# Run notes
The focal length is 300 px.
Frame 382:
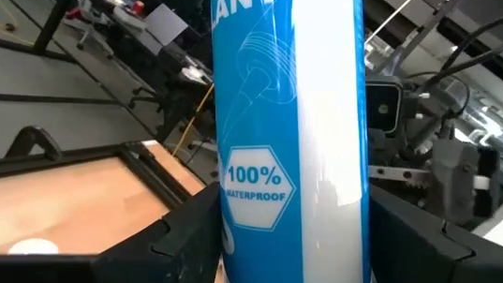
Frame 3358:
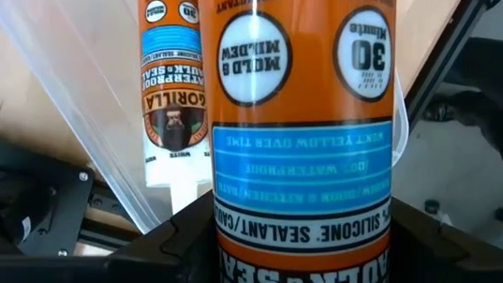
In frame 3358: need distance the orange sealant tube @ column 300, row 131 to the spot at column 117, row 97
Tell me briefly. Looks like 319mm.
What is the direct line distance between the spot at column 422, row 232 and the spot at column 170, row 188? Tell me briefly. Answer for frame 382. Roughly 675mm.
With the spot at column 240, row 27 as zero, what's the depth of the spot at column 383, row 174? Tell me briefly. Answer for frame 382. It's 164mm deeper.
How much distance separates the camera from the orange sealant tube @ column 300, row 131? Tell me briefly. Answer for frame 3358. 59mm or so.
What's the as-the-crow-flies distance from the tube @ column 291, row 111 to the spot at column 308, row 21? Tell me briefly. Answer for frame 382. Around 23mm.
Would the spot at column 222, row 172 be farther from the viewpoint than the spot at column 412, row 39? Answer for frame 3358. No.
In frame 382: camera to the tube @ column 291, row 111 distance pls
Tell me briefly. It's 77mm away.
